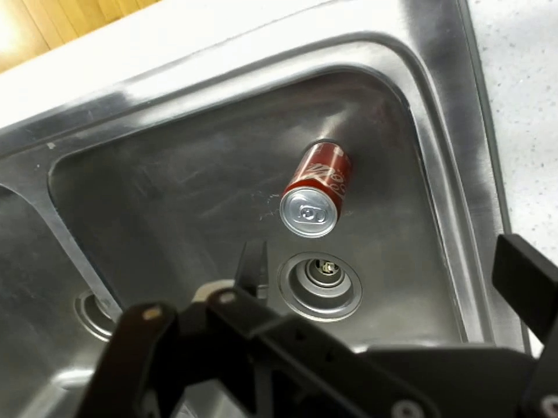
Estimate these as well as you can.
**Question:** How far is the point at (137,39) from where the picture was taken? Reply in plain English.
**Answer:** From the lens, the point at (137,39) is about 32.3 centimeters away.

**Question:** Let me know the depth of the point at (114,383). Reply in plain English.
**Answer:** The z-distance from the camera to the point at (114,383) is 8.6 centimeters.

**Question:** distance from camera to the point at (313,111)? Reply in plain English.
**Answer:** Along the camera's viewing axis, the point at (313,111) is 44.2 centimeters out.

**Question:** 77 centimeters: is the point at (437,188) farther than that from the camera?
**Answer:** Nope

